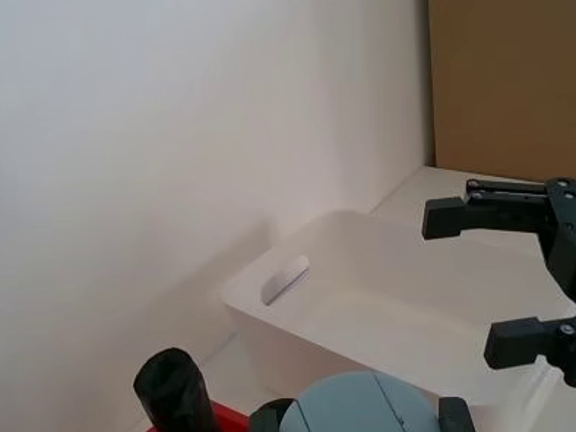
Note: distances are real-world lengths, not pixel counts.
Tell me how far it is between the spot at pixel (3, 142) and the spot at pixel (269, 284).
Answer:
29.4 cm.
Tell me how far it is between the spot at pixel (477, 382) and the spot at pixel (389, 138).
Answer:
44.3 cm.
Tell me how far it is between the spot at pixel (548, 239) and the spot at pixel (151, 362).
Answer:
28.6 cm.
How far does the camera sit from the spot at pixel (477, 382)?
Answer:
55.1 cm.
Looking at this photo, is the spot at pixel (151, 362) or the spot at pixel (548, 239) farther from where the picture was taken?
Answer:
The spot at pixel (151, 362).
